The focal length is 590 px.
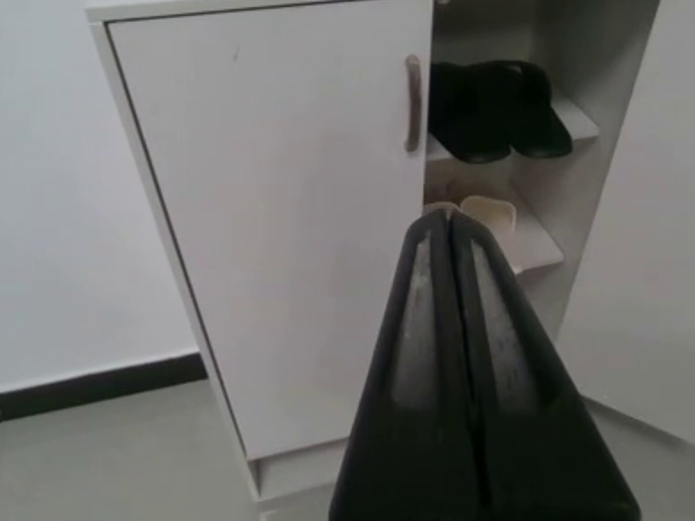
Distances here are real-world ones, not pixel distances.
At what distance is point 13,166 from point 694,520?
40.00 inches

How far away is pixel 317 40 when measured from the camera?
16.16 inches

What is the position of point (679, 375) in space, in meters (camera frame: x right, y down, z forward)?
(0.402, 0.140, 0.678)

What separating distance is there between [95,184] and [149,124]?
34.9cm

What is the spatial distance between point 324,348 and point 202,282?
167 mm

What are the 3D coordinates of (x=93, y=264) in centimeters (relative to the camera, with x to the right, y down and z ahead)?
(-33.3, 0.6, 80.9)

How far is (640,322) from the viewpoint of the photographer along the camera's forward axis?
0.66 metres

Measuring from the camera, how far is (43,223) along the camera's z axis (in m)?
0.75

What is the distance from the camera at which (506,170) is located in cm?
84.0

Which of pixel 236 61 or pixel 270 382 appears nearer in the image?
pixel 236 61

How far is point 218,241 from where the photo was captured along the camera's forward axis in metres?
0.51

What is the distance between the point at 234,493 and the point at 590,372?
0.53 m

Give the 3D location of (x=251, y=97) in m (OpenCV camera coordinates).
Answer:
(-0.068, -0.117, 0.426)

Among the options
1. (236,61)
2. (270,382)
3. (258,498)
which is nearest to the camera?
(236,61)

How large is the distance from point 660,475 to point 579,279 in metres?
0.42

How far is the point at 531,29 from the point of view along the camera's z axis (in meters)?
0.71

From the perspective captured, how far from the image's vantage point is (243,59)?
0.41 m

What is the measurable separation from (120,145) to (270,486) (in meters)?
0.50

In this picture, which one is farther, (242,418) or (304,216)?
(242,418)

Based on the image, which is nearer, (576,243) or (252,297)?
(252,297)

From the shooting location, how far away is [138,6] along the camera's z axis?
368 millimetres

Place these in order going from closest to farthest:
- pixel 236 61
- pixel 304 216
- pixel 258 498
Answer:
pixel 236 61
pixel 304 216
pixel 258 498

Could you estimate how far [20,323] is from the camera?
853 mm
